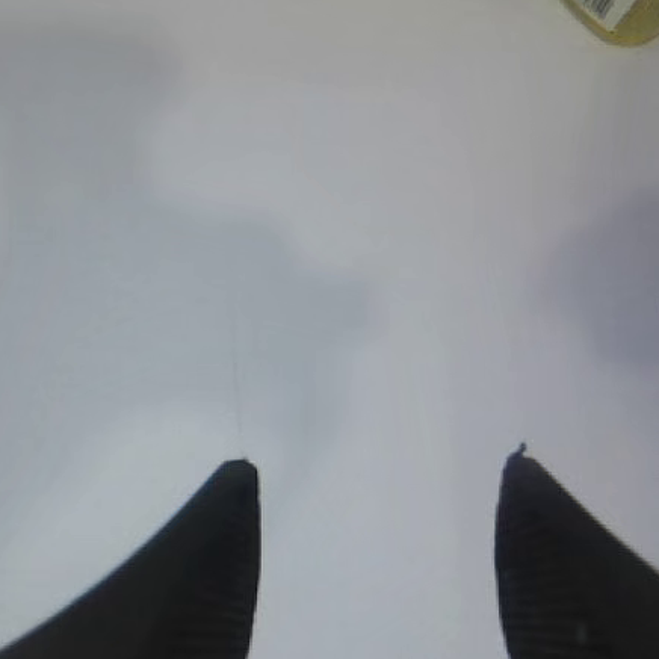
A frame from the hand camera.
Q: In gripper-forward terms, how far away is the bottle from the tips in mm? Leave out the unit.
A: 184
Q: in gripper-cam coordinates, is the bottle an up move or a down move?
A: up
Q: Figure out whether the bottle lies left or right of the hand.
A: right
